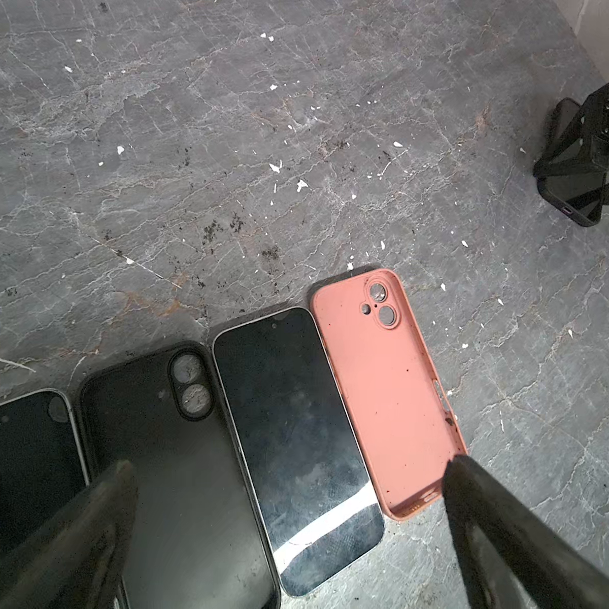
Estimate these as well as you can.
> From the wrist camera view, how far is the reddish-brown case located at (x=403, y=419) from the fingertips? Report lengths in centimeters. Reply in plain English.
The distance from the fingertips to the reddish-brown case located at (x=403, y=419) is 17.1 centimeters.
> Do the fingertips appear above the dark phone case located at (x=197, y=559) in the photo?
Yes.
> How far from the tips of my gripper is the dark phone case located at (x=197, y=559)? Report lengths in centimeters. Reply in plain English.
From the end effector fingertips to the dark phone case located at (x=197, y=559) it is 13.6 centimeters.
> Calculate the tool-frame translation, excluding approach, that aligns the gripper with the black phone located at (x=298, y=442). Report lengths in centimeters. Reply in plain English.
Aligning the claw with the black phone located at (x=298, y=442) in the gripper frame takes 0.4 centimeters right and 9.1 centimeters down.
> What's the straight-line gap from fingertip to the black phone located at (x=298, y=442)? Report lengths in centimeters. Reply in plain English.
Distance from the claw tips to the black phone located at (x=298, y=442) is estimated at 12.9 centimeters.
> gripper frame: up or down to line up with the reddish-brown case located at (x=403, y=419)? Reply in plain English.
For pointing at the reddish-brown case located at (x=403, y=419), the required vertical shift in the tool frame is down.
